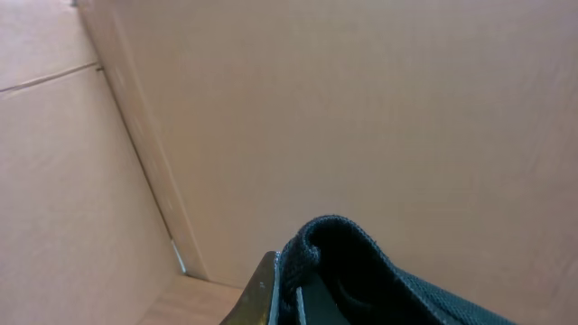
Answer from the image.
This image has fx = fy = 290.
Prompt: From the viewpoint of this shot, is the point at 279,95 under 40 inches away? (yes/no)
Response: yes

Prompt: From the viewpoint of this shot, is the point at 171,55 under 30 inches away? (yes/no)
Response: yes

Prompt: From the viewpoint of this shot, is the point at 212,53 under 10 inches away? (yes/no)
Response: no

